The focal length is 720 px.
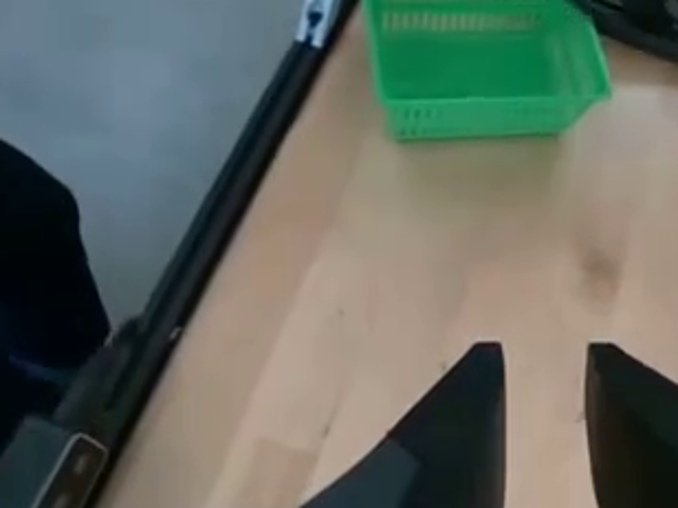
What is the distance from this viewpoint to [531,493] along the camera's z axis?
38.8 centimetres

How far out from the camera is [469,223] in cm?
46.3

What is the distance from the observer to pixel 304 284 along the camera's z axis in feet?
1.455

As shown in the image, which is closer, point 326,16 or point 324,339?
point 324,339

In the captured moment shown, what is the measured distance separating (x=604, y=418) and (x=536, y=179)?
1.350 ft

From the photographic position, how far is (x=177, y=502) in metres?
0.389

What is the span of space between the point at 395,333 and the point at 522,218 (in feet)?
0.390

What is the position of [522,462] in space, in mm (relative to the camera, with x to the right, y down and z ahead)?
(106, 121, 395)

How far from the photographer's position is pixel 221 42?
159.7 centimetres

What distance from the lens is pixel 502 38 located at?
0.529 meters

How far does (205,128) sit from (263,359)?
3.783ft

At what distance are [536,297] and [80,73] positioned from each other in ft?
4.433

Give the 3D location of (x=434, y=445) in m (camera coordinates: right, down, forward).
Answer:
(0.010, 0.020, 0.072)

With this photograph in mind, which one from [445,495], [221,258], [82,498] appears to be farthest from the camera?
[221,258]

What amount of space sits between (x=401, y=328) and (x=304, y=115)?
0.165 metres

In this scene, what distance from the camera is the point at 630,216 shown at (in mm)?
468

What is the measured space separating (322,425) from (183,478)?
0.077 meters

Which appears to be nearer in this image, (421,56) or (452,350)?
(452,350)

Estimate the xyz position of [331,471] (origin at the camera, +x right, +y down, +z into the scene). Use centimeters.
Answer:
(-0.3, 12.0, 39.6)

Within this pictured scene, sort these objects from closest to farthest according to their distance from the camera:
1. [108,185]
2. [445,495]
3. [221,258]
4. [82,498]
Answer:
[445,495] < [82,498] < [221,258] < [108,185]

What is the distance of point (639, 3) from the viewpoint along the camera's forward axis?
47.8 cm

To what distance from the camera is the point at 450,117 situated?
0.472 m

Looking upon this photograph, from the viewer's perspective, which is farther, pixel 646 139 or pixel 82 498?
pixel 646 139
